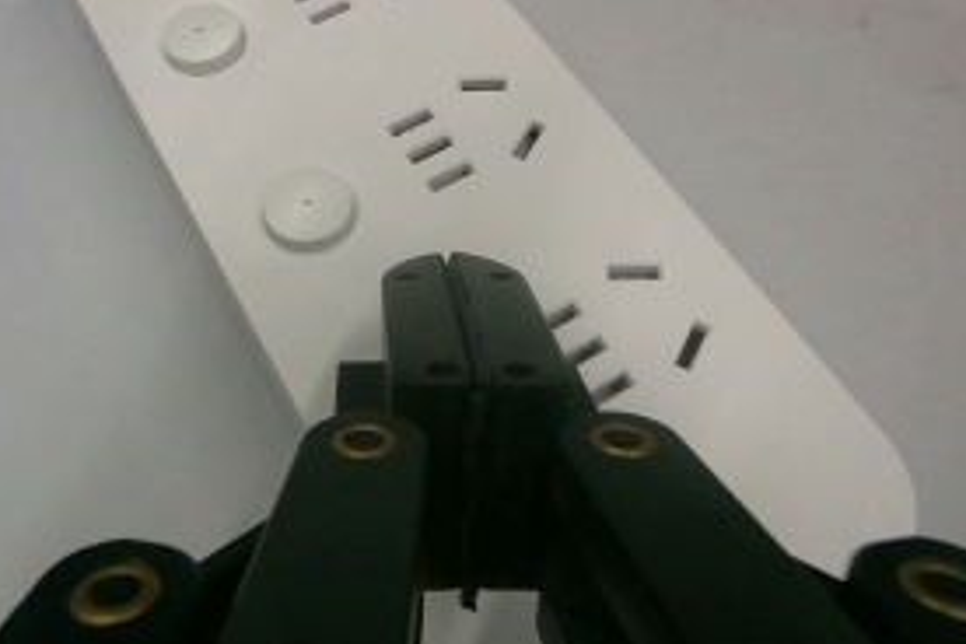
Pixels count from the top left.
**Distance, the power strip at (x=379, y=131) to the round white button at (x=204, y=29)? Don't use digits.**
Four centimetres.

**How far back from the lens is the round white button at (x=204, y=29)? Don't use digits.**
Thirteen centimetres.

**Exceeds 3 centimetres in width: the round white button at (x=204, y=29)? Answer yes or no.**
No.

